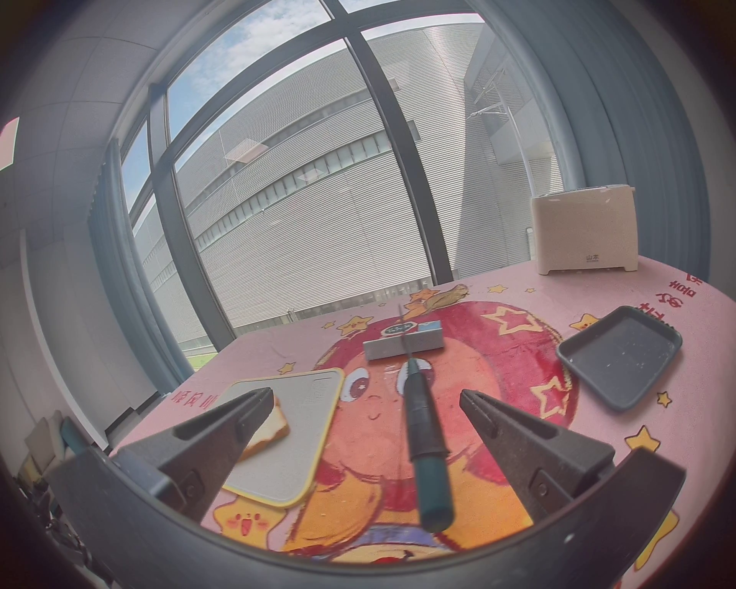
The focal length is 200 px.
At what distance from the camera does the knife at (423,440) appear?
0.096 m
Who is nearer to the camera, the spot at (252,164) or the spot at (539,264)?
the spot at (539,264)
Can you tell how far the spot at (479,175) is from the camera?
0.641 m
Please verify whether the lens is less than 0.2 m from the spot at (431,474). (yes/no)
yes
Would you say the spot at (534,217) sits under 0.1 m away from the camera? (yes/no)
no
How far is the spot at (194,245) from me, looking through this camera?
1.034 m
